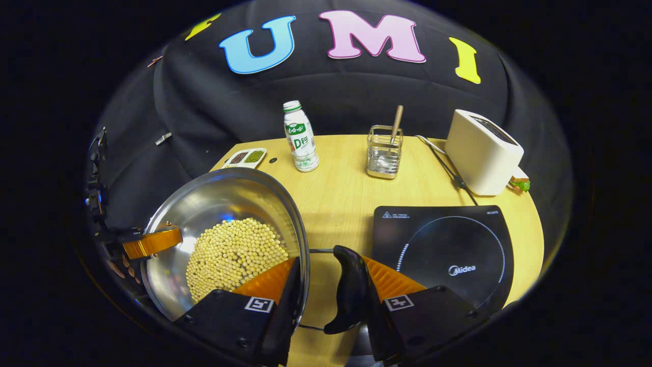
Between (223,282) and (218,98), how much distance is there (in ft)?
2.39

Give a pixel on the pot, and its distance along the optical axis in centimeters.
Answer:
(224, 204), 21.5 centimeters

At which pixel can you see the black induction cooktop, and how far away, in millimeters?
(443, 250), 176 millimeters

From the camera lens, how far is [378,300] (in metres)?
0.07

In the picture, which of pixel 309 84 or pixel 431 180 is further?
pixel 309 84

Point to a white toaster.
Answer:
(481, 153)

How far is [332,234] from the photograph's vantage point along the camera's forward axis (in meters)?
0.29

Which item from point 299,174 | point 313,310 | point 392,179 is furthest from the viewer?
point 299,174

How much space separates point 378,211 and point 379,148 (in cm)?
16.2

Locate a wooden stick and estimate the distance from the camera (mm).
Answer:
(397, 118), 347 mm

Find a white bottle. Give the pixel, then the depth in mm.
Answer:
[299,135], 353 mm

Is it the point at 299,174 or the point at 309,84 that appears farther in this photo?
the point at 309,84

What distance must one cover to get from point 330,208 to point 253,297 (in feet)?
0.91

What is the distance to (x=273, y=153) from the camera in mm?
535

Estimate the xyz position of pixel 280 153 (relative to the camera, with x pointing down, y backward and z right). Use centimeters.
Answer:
(-13.1, -52.6, -15.6)

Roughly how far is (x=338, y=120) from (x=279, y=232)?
58.6 centimetres

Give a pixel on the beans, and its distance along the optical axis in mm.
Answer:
[234,255], 182 mm

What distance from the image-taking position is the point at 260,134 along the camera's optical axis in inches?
25.74

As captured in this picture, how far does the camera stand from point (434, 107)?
0.50 m

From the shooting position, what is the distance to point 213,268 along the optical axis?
6.36 inches

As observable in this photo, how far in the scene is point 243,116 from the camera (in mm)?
575

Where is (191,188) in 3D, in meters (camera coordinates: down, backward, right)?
(0.001, -0.188, -0.211)

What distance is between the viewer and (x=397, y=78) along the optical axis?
1.451 ft
